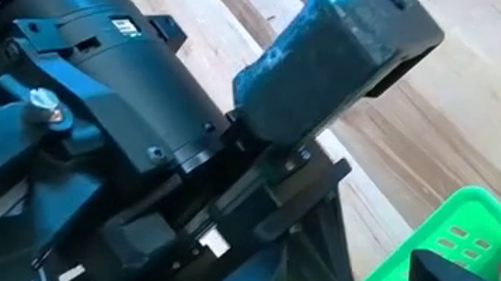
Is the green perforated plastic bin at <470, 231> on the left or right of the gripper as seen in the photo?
right
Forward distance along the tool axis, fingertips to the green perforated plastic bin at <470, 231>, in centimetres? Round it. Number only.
8
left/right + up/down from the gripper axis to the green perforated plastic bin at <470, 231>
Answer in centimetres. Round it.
5 to the right and 3 down
